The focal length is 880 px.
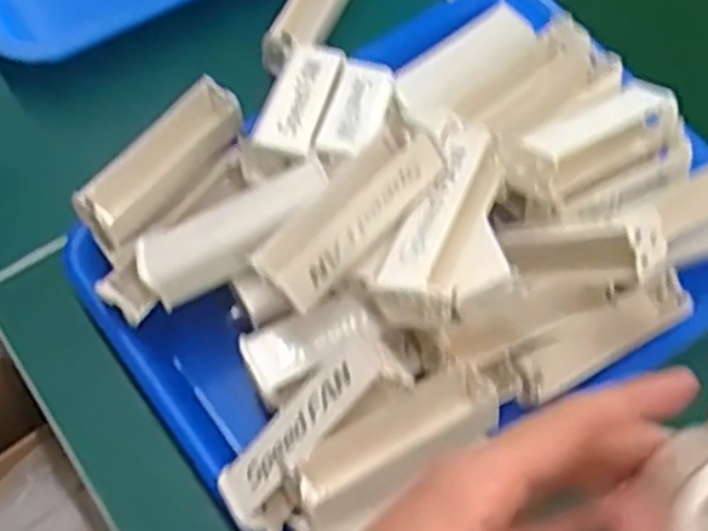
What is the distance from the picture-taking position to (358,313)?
17.10 inches

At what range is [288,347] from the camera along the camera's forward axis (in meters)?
0.429

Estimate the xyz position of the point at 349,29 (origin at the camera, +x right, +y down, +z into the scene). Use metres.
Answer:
(-0.003, -0.156, 0.585)

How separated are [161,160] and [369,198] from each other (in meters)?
0.138

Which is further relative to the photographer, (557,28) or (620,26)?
(620,26)

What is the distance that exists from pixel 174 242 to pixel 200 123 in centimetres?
8.2

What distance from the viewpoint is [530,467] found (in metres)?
0.268

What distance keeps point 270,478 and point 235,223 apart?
0.123 metres

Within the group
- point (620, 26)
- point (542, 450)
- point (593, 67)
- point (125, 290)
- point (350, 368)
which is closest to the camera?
point (542, 450)

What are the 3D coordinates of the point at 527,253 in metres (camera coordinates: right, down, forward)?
(0.085, -0.006, 0.433)

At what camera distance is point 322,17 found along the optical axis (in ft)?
1.827

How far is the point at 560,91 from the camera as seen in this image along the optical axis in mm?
499

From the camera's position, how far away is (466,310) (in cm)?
40.8

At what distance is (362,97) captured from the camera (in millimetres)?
490

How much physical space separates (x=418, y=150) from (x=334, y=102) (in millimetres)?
92

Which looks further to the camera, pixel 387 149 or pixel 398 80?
pixel 398 80

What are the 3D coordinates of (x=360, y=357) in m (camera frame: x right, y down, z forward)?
(0.003, 0.041, 0.389)

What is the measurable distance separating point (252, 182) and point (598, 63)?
212 mm

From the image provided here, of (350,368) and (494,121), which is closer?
(350,368)

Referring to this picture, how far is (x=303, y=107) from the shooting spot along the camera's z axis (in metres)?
0.460

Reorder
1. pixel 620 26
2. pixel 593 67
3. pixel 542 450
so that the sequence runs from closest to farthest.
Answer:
pixel 542 450 → pixel 593 67 → pixel 620 26

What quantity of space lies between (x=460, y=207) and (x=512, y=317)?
0.073 meters

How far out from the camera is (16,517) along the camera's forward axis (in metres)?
0.779
